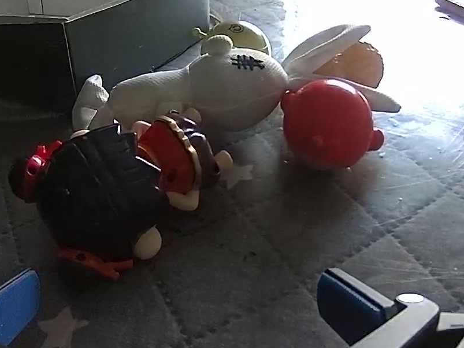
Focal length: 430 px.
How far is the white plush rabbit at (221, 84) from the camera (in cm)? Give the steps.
True span ≈ 5.5 cm
Edge pixels: (218, 34), (225, 130)
Span in pixels = √((225 - 218)² + (130 - 34)²) = 96 px
Distance = focal length × true span / span in pixels = 430 × 5.5 / 96 = 24.6 cm
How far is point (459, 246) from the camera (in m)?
0.176
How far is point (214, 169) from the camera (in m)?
0.203
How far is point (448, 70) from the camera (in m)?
0.318
